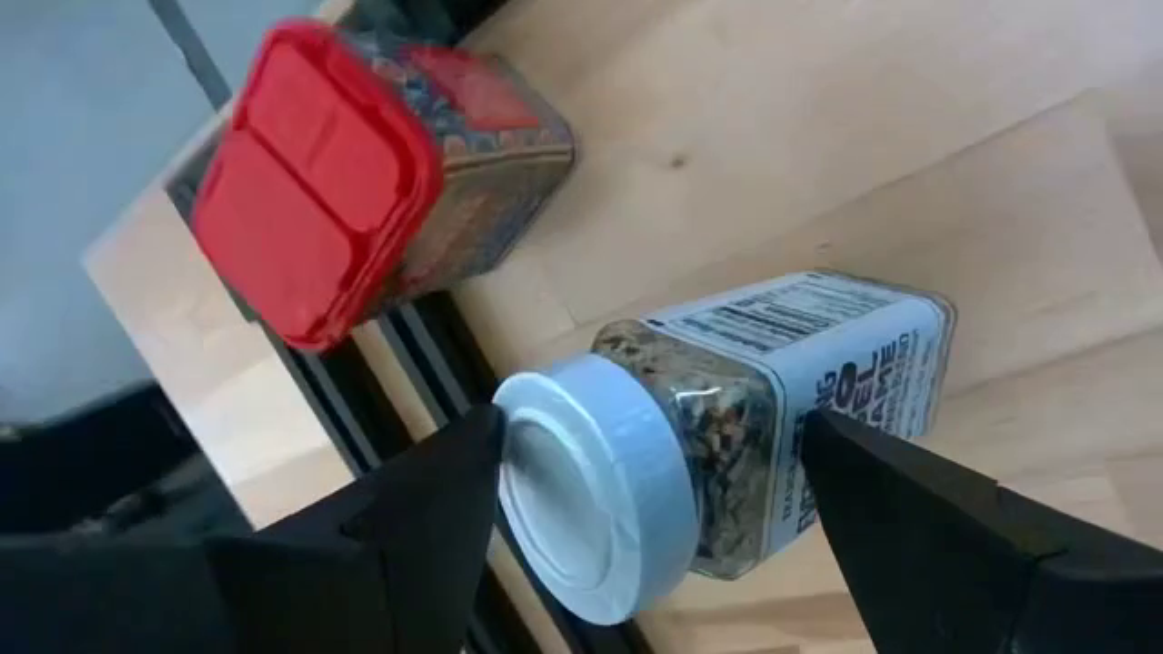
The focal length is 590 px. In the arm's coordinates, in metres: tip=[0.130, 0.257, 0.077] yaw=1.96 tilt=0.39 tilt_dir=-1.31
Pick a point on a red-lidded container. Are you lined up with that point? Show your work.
Red-lidded container: pixel (364, 173)
Going straight down, the gripper lands at: (641, 435)
Offset right in the image ~ -0.059 m
Offset up in the image ~ 0.047 m
Image right, in the arm's axes = (cos(yaw), sin(yaw)) = (cos(1.96), sin(1.96)) = (-0.379, 0.925)
Image up, in the arm's axes = (-sin(yaw), cos(yaw)) = (-0.925, -0.379)
Move = offset right * image right + offset up * image up = -0.059 * (-0.379, 0.925) + 0.047 * (-0.925, -0.379) = (-0.021, -0.072) m
Goal = tip + move = (0.130, 0.257) + (-0.021, -0.072) = (0.109, 0.185) m
Length of the move = sqrt((-0.021)**2 + (-0.072)**2) = 0.075 m
Lined up (within 0.02 m)? 0.075 >= 0.02, so no
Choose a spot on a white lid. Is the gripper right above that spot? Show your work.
White lid: pixel (615, 487)
Going straight down, the gripper lands at: (641, 435)
Offset right in the image ~ 0.002 m
Offset up in the image ~ 0.002 m
Image right, in the arm's axes = (cos(yaw), sin(yaw)) = (cos(1.96), sin(1.96)) = (-0.379, 0.925)
Image up, in the arm's axes = (-sin(yaw), cos(yaw)) = (-0.925, -0.379)
Move = offset right * image right + offset up * image up = 0.002 * (-0.379, 0.925) + 0.002 * (-0.925, -0.379) = (-0.003, 0.001) m
Goal = tip + move = (0.130, 0.257) + (-0.003, 0.001) = (0.127, 0.258) m
Length of the move = sqrt((-0.003)**2 + 0.001**2) = 0.003 m
Lined up (within 0.02 m)? 0.003 < 0.02, so yes
